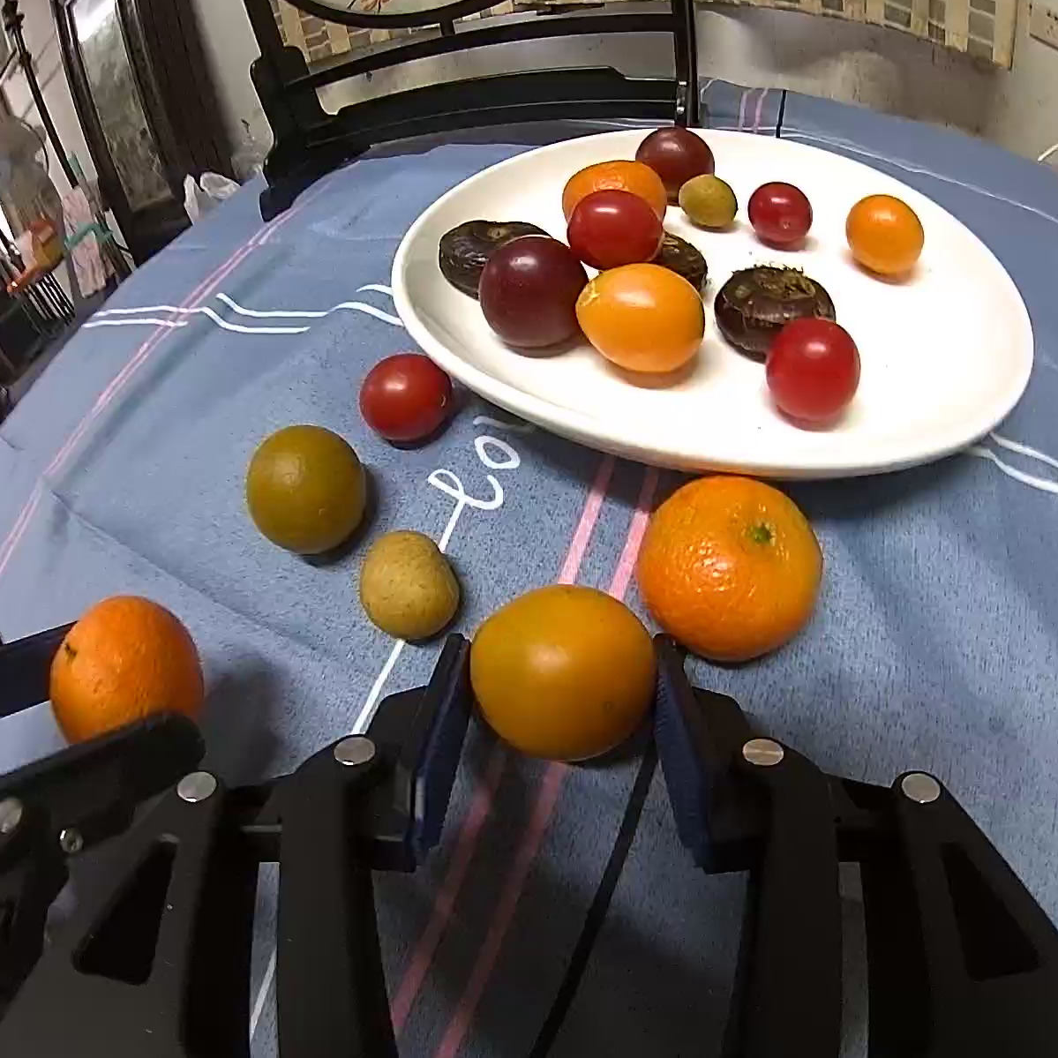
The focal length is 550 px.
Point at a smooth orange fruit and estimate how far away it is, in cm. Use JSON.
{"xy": [563, 671], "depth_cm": 9.8}
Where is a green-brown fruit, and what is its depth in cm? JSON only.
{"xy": [304, 490], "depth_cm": 13.8}
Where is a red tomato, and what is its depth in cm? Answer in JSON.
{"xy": [406, 397], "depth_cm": 16.5}
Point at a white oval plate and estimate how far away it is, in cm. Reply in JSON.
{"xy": [947, 371], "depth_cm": 15.7}
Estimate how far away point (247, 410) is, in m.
0.20
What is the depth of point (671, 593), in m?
0.11
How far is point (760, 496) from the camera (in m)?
0.11
